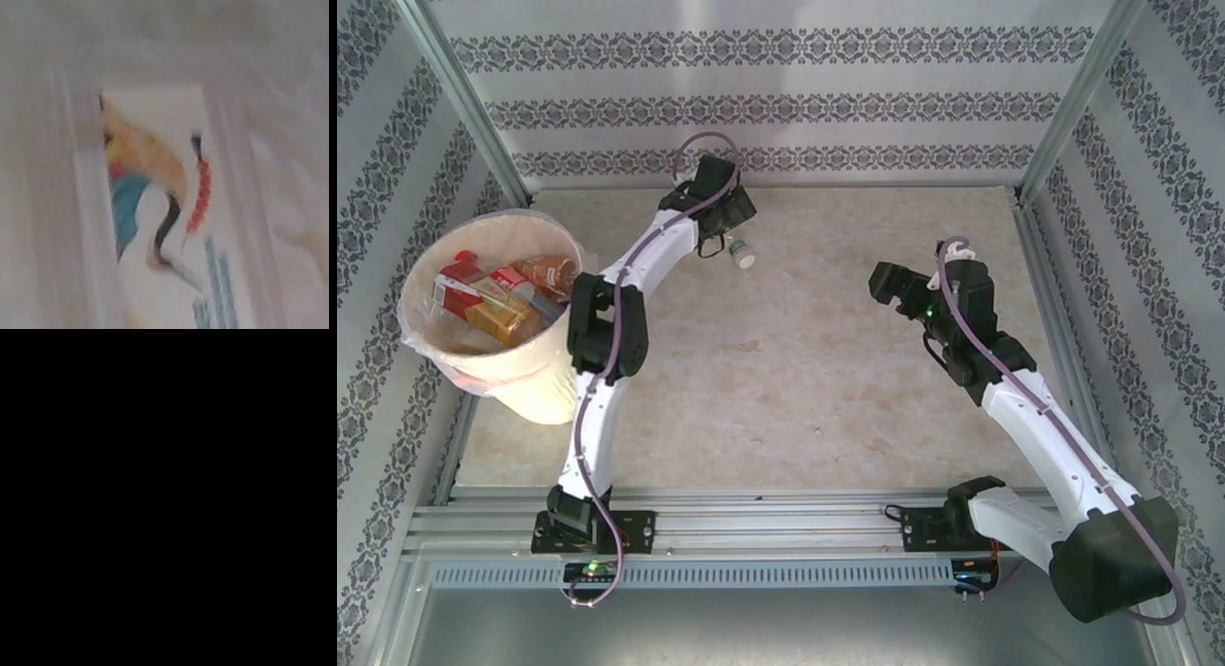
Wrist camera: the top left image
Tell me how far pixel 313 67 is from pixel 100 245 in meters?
0.109

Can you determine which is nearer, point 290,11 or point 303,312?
point 303,312

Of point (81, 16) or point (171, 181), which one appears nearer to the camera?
point (171, 181)

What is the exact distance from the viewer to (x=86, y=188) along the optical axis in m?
0.202

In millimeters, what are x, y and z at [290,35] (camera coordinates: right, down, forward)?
(48, -49, 242)

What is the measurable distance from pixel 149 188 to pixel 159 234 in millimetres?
13

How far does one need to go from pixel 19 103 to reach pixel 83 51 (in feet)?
0.094

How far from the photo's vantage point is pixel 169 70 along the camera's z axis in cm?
22.3

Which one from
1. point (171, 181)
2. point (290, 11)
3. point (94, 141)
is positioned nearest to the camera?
point (171, 181)

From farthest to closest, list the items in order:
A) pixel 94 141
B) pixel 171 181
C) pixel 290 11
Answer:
1. pixel 290 11
2. pixel 94 141
3. pixel 171 181

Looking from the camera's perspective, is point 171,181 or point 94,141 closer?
point 171,181

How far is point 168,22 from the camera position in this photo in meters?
0.227

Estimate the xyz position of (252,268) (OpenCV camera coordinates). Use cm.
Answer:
(3.0, 3.6, 21.2)

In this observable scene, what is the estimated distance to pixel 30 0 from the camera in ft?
0.703

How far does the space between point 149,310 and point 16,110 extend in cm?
8.2

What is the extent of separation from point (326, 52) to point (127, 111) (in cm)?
10.4

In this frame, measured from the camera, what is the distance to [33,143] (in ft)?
0.662

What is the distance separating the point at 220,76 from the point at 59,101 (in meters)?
0.059

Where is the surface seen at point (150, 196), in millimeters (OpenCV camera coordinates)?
(-3, 9, 170)

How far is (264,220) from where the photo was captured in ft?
0.716

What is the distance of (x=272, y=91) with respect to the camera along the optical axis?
233mm

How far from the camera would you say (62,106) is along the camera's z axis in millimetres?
208

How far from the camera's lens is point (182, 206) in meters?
0.171
